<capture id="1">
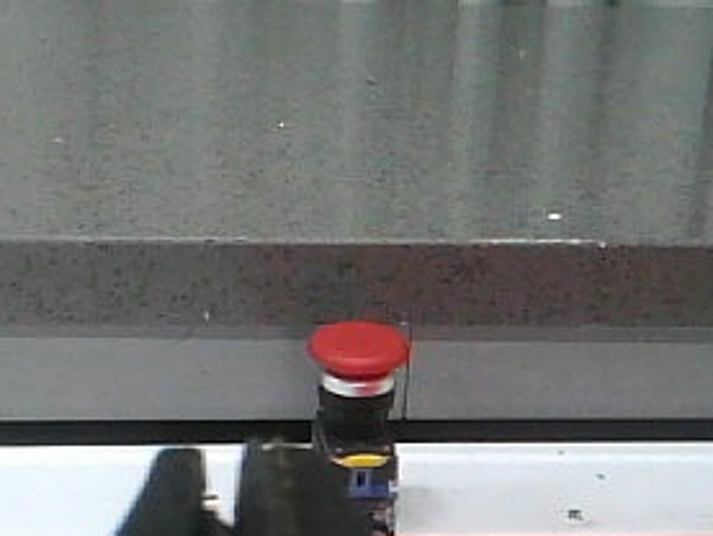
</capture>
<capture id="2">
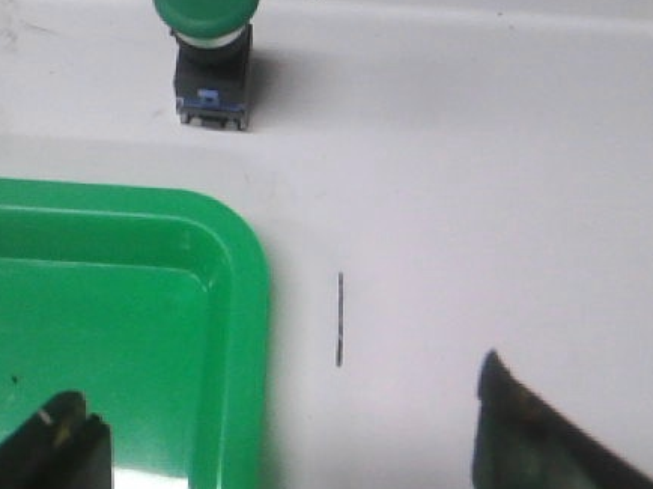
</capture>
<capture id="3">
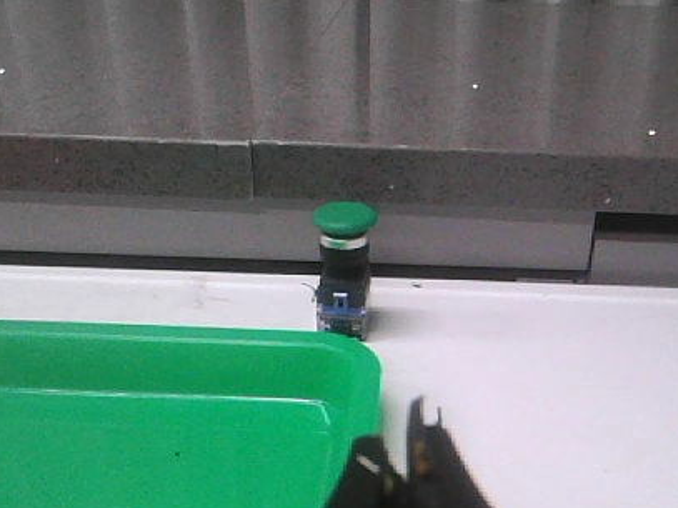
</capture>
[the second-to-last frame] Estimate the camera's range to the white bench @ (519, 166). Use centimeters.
Approx. 33.6cm

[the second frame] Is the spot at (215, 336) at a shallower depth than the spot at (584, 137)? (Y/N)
Y

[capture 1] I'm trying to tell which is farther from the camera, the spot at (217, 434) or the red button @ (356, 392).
The spot at (217, 434)

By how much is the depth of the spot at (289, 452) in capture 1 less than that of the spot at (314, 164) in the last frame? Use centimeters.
40.6cm

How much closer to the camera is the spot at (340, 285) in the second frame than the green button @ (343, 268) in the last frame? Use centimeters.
16.1cm

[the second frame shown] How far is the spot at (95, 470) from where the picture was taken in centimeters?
Approx. 10.5cm

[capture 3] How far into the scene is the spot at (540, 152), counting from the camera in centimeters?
Approx. 50.9cm

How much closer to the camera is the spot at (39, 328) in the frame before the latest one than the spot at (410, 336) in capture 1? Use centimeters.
26.3cm

